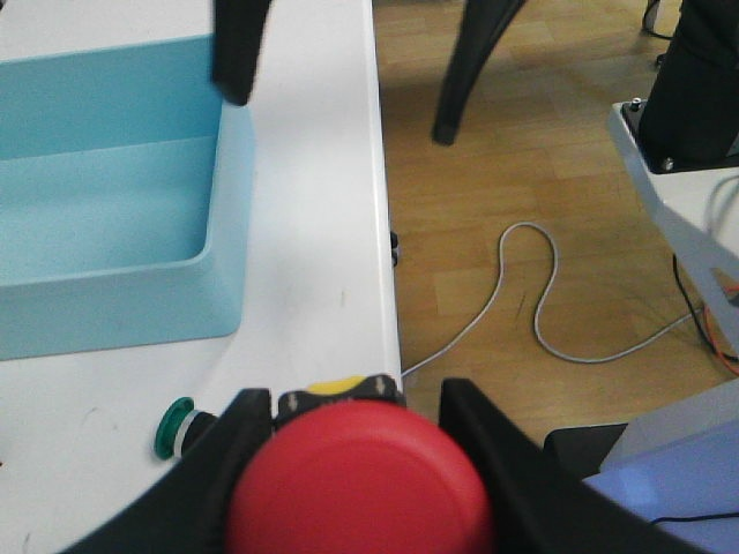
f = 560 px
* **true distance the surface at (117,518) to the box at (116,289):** 302 mm
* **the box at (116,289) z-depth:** 341 mm
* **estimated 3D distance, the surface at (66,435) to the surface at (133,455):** 50 mm
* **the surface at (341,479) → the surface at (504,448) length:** 24 mm
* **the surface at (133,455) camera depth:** 364 mm
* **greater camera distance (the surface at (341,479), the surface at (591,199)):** the surface at (591,199)
